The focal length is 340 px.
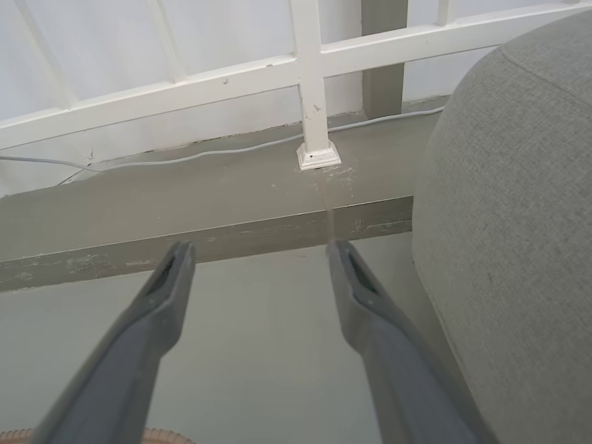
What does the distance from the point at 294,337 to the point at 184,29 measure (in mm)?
627

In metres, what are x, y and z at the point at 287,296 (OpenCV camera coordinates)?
(-0.014, 0.111, 0.501)

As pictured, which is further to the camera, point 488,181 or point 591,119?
point 488,181

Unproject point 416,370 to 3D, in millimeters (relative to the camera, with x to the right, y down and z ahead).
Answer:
(23, 29, 69)

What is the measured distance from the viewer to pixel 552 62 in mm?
211

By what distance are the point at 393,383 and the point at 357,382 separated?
0.367m

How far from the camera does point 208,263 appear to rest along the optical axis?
0.570 meters

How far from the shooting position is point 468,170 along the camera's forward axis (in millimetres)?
253

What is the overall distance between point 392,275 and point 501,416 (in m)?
0.278

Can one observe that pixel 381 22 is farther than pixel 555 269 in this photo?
Yes

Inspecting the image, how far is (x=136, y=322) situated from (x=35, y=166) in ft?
2.897

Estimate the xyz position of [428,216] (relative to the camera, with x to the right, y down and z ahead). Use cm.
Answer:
(11.9, -0.4, 32.6)

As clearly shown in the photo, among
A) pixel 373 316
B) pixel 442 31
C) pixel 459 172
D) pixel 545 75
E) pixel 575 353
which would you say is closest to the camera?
pixel 373 316

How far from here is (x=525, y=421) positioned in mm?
207

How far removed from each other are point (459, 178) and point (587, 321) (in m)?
0.128

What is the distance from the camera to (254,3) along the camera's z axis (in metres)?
0.648

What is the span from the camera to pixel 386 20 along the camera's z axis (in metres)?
0.667

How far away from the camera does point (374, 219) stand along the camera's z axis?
1.783ft

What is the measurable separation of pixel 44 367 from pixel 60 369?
3.0cm

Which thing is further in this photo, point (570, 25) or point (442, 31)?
point (442, 31)

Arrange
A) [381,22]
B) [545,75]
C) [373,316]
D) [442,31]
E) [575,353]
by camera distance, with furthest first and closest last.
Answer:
[381,22] > [442,31] > [545,75] > [575,353] > [373,316]

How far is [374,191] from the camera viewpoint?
1.784 ft

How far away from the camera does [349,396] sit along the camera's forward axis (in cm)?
38.6
